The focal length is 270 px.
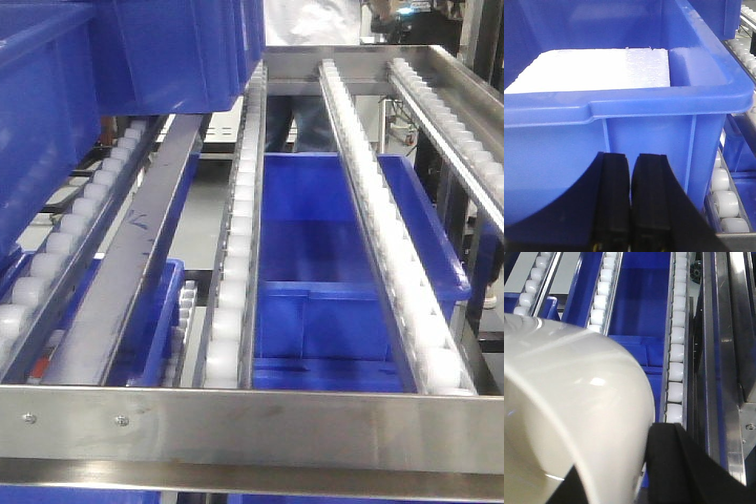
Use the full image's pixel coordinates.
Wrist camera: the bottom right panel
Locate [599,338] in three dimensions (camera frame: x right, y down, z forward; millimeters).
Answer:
(-13, -17, 111)

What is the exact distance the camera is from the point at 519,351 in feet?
0.241

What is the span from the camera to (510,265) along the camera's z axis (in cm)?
57.6

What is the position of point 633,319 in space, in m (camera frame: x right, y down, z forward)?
(0.013, -0.197, 0.893)

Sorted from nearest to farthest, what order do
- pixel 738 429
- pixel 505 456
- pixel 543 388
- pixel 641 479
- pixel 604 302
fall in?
pixel 543 388, pixel 641 479, pixel 505 456, pixel 738 429, pixel 604 302

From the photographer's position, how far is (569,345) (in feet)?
0.302

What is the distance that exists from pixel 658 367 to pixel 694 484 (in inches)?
28.44

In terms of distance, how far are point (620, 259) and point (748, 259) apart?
26.0 cm

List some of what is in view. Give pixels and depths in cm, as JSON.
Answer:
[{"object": "roller tracks", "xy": [677, 346], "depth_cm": 41.9}, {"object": "white bin", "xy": [545, 411], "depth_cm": 6.6}]

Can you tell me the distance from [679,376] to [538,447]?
0.266m

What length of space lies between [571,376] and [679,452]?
4.5cm

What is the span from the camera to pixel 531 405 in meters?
0.160

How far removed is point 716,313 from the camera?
442 millimetres

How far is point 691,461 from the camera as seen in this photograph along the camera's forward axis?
0.086 meters

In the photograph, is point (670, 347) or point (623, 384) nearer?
point (623, 384)

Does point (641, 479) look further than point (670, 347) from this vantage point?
No

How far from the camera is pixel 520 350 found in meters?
0.074

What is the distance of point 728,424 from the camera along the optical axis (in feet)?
1.136
